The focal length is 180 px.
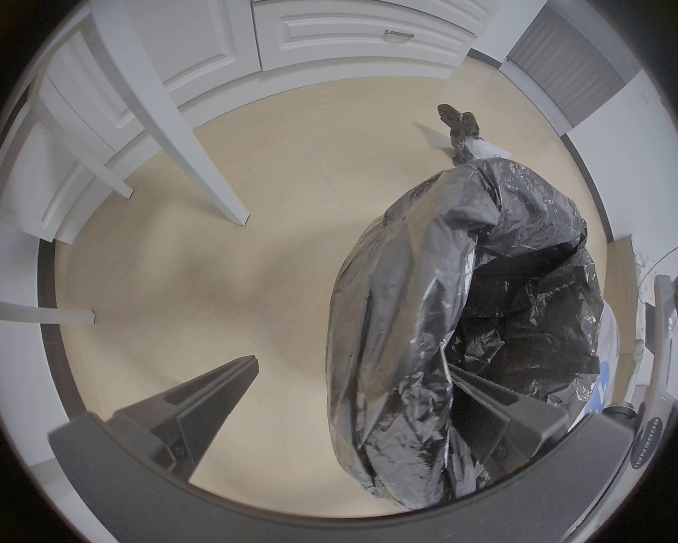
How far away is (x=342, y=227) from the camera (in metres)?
0.32

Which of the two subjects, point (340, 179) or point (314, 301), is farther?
point (340, 179)

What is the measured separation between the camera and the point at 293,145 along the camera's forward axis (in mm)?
336

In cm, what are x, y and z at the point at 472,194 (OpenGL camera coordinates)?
(6.2, 3.6, -7.0)

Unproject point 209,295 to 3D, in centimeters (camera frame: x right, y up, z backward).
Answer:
(-22.0, -4.0, -27.2)

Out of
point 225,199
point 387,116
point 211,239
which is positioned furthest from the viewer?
point 387,116

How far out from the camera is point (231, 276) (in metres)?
0.28

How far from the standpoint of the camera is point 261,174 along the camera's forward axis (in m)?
0.32

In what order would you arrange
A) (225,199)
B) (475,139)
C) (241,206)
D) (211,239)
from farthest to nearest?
(475,139)
(211,239)
(241,206)
(225,199)

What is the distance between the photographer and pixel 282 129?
1.121ft

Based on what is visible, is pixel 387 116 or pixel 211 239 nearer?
pixel 211 239

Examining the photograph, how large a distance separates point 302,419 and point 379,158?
52.5 cm

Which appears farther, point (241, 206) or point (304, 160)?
point (304, 160)

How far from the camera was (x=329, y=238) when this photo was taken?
12.22 inches

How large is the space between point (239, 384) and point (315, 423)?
27.5 centimetres

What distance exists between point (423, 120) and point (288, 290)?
575 millimetres

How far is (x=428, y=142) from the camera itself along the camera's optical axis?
0.38 metres

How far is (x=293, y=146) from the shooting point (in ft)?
1.10

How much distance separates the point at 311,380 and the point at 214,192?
308 mm

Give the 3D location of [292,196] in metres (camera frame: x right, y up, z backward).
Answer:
(-0.085, 0.138, -0.316)

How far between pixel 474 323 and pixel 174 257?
1.603ft

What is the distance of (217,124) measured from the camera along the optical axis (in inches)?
12.99

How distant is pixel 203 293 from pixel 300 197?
243 mm
